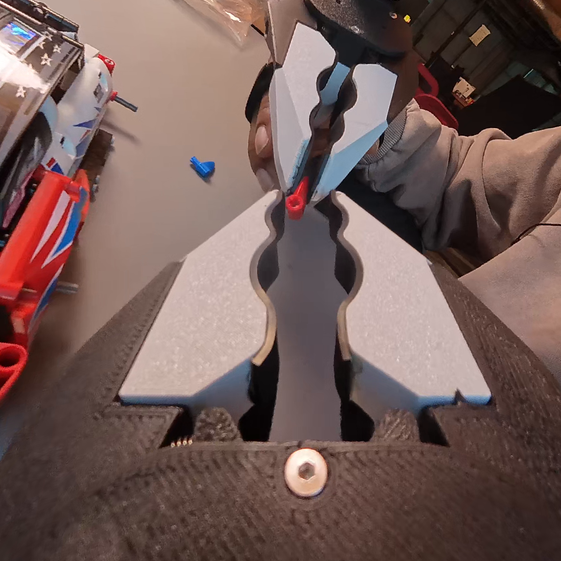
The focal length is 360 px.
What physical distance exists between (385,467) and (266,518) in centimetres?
1.7

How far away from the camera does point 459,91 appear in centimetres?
416.0

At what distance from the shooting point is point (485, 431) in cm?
6.1

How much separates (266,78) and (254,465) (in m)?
0.19

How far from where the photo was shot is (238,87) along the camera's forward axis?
0.40m

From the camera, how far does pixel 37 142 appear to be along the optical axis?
0.12 m

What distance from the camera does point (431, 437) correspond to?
65 millimetres

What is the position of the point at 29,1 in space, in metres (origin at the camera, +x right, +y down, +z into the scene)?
(-0.148, -0.168, 0.204)

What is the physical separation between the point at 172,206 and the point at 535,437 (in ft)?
0.70

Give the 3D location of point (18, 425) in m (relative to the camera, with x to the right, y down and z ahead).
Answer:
(-0.084, 0.045, 0.134)

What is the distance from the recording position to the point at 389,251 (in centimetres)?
9.7

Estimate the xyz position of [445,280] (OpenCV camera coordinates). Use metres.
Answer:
(0.042, -0.001, 0.088)

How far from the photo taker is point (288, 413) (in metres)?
0.20

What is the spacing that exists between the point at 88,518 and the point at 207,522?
15mm

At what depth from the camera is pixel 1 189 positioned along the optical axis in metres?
0.11

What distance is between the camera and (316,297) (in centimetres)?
26.1
